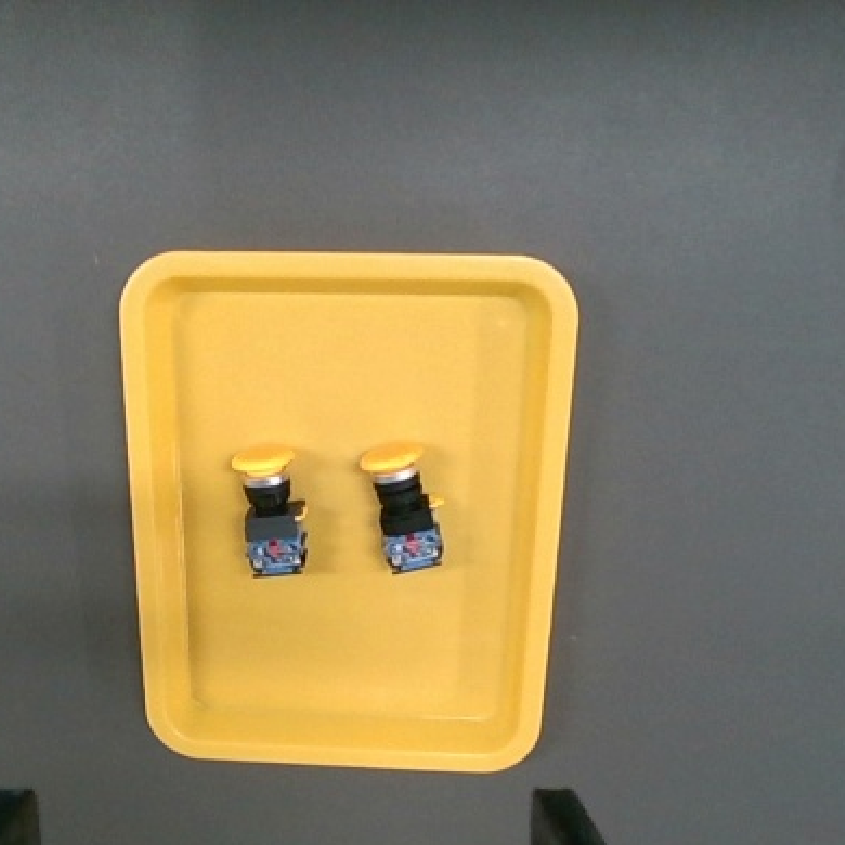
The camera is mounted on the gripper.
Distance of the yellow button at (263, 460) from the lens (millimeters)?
About 511 mm
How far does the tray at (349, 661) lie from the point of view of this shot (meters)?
About 0.581 m
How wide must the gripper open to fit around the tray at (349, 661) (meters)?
About 0.265 m
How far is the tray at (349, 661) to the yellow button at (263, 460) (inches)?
About 6.3 in
